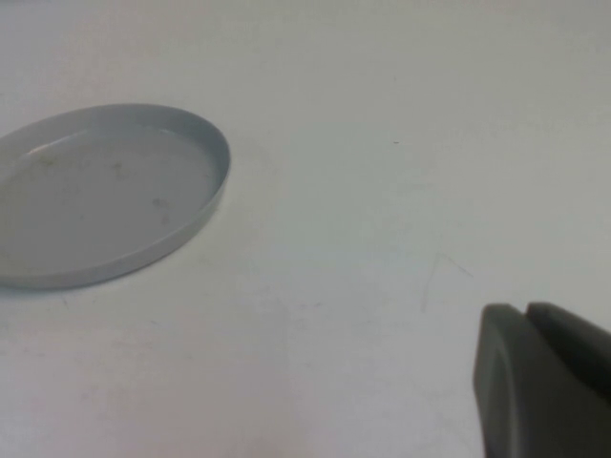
the spot at (x=531, y=325) camera depth (meters): 0.103
depth of the grey plate near (x=94, y=201) (meters): 0.393
camera-to-spot at (x=384, y=238) distance (meters): 0.352
